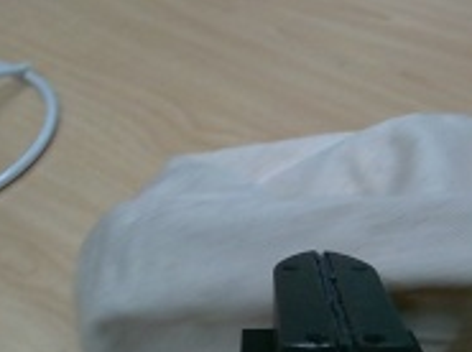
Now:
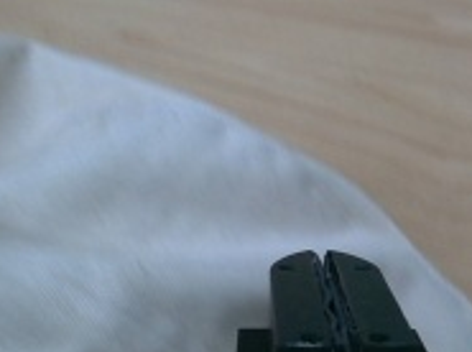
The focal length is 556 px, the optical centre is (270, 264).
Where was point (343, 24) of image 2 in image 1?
out of view
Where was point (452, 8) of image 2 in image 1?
out of view
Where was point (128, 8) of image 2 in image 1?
[405, 54]
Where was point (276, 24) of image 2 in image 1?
out of view
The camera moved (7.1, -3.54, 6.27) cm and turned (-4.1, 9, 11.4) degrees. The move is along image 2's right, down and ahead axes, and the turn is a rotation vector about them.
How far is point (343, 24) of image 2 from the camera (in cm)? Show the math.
Match in image 1: out of view, so can't triangulate
Depth ≈ 26.4 cm
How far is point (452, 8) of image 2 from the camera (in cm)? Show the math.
Match in image 1: out of view, so can't triangulate
Depth ≈ 26.8 cm
